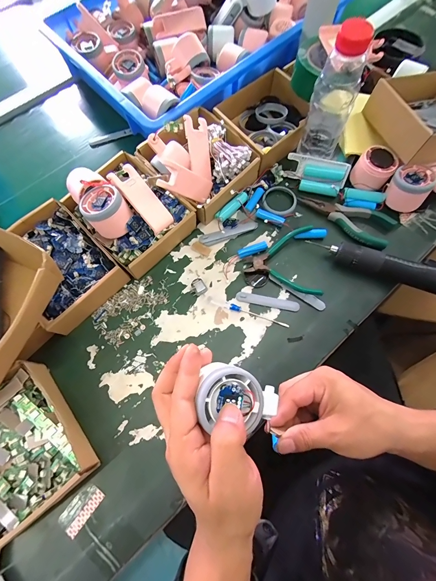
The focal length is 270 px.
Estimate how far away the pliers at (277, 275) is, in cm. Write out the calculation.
Edge pixels: (307, 225), (307, 294)
True size across the view ≈ 10.9 cm
Apparent size = 294 − 225 = 69 px
Depth = focal length × true size ÷ apparent size = 270 × 10.9 ÷ 69 = 42.7 cm
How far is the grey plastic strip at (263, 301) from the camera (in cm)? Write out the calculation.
Edge pixels: (235, 295), (299, 308)
True size across the view ≈ 9.9 cm
Apparent size = √((299 − 235)² + (308 − 295)²) = 65 px
Depth = focal length × true size ÷ apparent size = 270 × 9.9 ÷ 65 = 41.1 cm
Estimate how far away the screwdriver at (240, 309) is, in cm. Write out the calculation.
Edge pixels: (209, 300), (288, 325)
True size across the view ≈ 12.5 cm
Apparent size = √((288 − 209)² + (325 − 300)²) = 83 px
Depth = focal length × true size ÷ apparent size = 270 × 12.5 ÷ 83 = 40.7 cm
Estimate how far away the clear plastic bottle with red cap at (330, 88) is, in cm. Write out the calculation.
Edge pixels: (363, 18), (310, 156)
True size across the view ≈ 22.6 cm
Apparent size = √((363 − 310)² + (156 − 18)²) = 148 px
Depth = focal length × true size ÷ apparent size = 270 × 22.6 ÷ 148 = 41.2 cm
